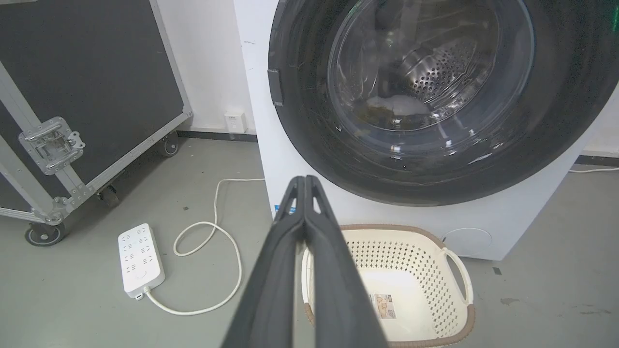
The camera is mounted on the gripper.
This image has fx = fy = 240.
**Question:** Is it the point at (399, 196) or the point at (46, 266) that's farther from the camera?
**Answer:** the point at (46, 266)

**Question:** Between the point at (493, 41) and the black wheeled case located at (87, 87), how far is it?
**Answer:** 1.020 metres

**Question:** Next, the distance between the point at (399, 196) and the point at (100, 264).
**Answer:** 0.866 metres

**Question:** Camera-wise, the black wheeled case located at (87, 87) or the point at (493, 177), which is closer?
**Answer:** the point at (493, 177)

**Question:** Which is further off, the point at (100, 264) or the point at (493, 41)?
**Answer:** the point at (100, 264)

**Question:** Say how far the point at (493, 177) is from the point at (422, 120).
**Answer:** 0.154 metres

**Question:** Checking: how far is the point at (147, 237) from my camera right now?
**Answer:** 0.729 metres

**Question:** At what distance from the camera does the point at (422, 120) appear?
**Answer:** 0.444 metres

